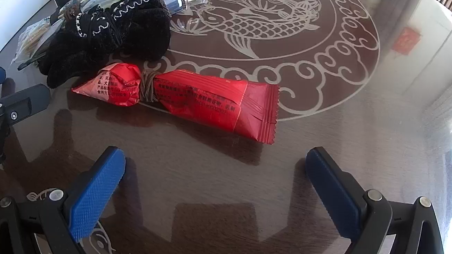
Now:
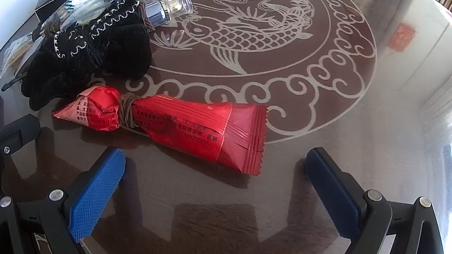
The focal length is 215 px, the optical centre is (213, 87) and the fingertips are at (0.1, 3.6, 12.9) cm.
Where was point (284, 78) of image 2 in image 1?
[293, 63]
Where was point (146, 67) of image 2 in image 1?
[165, 48]
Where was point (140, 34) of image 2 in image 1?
[161, 17]
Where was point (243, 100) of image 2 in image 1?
[256, 80]
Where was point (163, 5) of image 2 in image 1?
out of view
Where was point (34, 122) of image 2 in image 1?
[45, 93]
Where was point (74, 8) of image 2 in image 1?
out of view
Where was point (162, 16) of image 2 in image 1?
[178, 4]
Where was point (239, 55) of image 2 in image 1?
[251, 41]
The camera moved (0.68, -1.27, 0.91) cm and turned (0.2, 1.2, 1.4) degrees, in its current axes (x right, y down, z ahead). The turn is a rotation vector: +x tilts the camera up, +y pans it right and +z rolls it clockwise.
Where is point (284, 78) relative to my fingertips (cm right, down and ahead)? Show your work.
In image 1: (293, 63)
Lens distortion: small
Without the rotation = (293, 63) rotated by (-0.2, -1.2, -1.4) degrees = (287, 62)
Shift in y = 62 - 78 = -16 px
Pixels from centre = 62 - 87 = -25 px
Depth = (focal length * move down - pixels from centre * move ahead) / shift = (215 * (-1.27) - (-25) * 0.91) / (-16) = (-273.05 - (-22.75)) / (-16) = -250.3 / (-16) = 15.6 cm
Right of the camera ≈ 5.3 cm
Down from the camera ≈ -0.7 cm
Offset = (right, down, depth) - fingertips = (5.3, -0.7, 15.6) - (0.1, 3.6, 12.9) = (5.2, -4.3, 2.7) cm
If I closed now, would that point be between the fingertips? no
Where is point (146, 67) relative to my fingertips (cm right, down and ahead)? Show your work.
In image 1: (165, 48)
Lens distortion: small
Without the rotation = (165, 48) rotated by (-0.2, -1.2, -1.4) degrees = (159, 50)
Shift in y = 50 - 67 = -17 px
Pixels from centre = 50 - 87 = -37 px
Depth = (focal length * move down - pixels from centre * move ahead) / shift = (215 * (-1.27) - (-37) * 0.91) / (-17) = (-273.05 - (-33.67)) / (-17) = -239.38 / (-17) = 14.1 cm
Right of the camera ≈ -4.6 cm
Down from the camera ≈ -1.4 cm
Offset = (right, down, depth) - fingertips = (-4.6, -1.4, 14.1) - (0.1, 3.6, 12.9) = (-4.7, -5.0, 1.2) cm
If I closed now, would that point be between the fingertips? no
